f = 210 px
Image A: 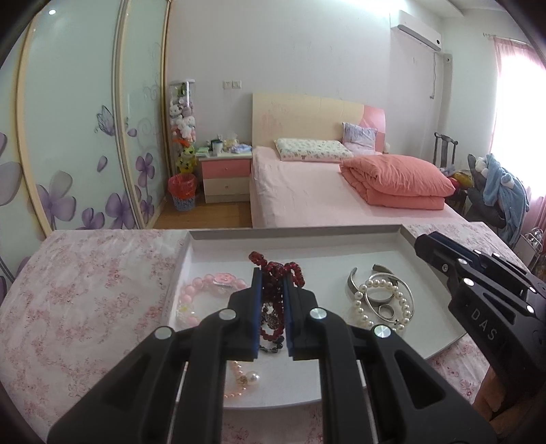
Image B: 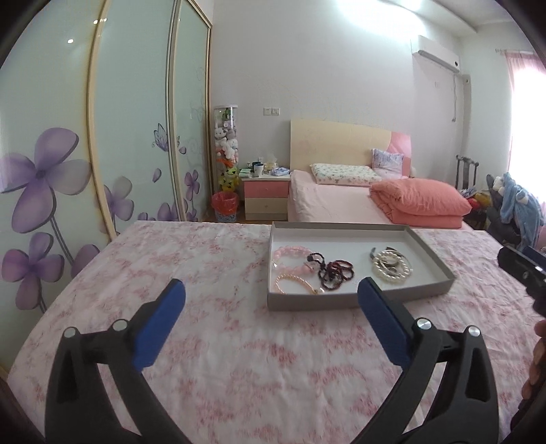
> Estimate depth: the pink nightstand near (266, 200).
The pink nightstand near (266, 200) sits about 2.06 metres away.
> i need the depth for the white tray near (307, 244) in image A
The camera is 0.28 metres from the white tray near (307, 244) in image A.
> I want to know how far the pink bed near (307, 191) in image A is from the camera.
That's 1.19 metres.
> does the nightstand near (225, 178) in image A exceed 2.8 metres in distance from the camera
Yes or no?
no
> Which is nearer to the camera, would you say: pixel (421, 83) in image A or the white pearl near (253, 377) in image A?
the white pearl near (253, 377) in image A
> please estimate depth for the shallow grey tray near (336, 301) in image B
Roughly 0.25 metres from the viewpoint.
